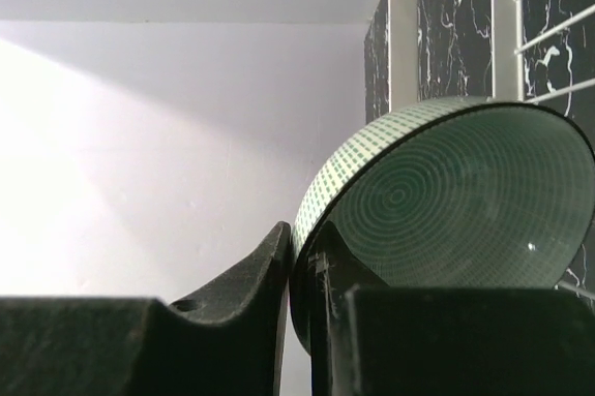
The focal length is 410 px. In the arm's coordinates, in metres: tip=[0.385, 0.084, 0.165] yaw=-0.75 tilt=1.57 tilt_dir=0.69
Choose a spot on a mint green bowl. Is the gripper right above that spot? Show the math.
Mint green bowl: pixel (453, 192)
Where the gripper would land: (557, 232)
Gap right in the picture ≈ -0.003 m
Gap up in the picture ≈ 0.022 m
Picture right, in the arm's axes = (cos(yaw), sin(yaw)) = (cos(-0.75), sin(-0.75)) = (0.732, -0.682)
Picture up, in the arm's axes = (-sin(yaw), cos(yaw)) = (0.682, 0.732)
Move = gap right × picture right + gap up × picture up = -0.003 × (0.732, -0.682) + 0.022 × (0.682, 0.732) = (0.013, 0.018) m
Goal = tip + move = (0.385, 0.084) + (0.013, 0.018) = (0.398, 0.102) m
Length of the move = √(0.013² + 0.018²) = 0.022 m
Lined up (within 0.02 m)? 0.022 ≥ 0.02, so no
